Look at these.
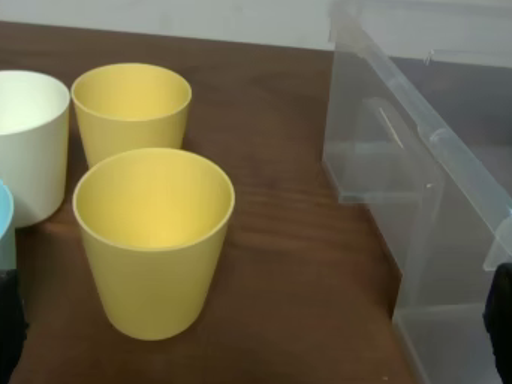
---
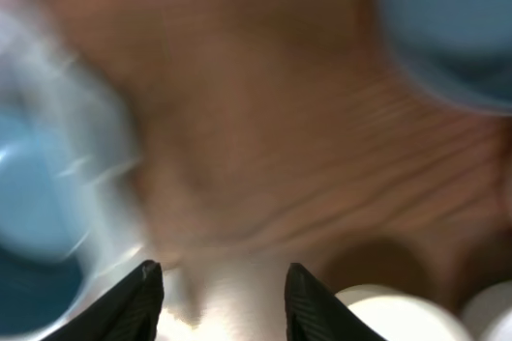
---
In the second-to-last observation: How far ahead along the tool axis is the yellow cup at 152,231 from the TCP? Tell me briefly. Looks like 15.3 cm.
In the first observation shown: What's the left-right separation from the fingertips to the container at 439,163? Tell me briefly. 9.1 cm to the right, roughly.
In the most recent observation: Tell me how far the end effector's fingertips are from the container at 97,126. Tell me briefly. My estimate: 22.7 cm.
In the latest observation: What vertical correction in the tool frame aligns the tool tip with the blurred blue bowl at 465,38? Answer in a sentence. The blurred blue bowl at 465,38 is 6.5 cm up.
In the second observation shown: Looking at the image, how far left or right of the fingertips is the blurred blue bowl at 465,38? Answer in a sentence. It comes to 19.5 cm to the right.
